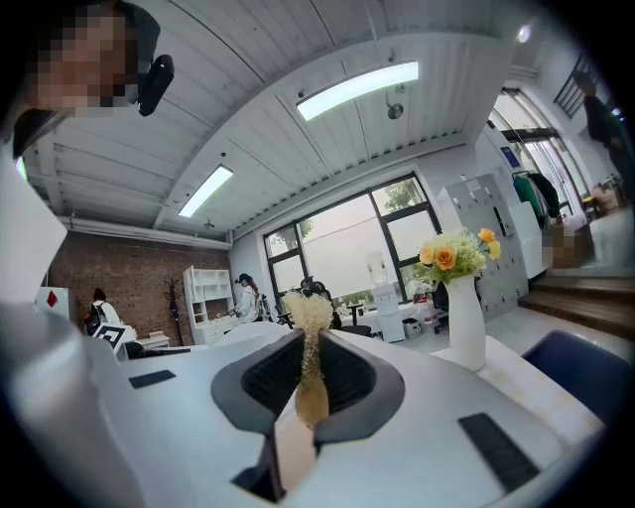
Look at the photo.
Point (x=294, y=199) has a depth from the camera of 2.9 m.
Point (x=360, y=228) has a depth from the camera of 2.7 m.
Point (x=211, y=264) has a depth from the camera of 3.2 m.
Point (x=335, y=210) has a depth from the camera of 3.0 m.
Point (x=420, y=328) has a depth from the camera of 1.6 m.
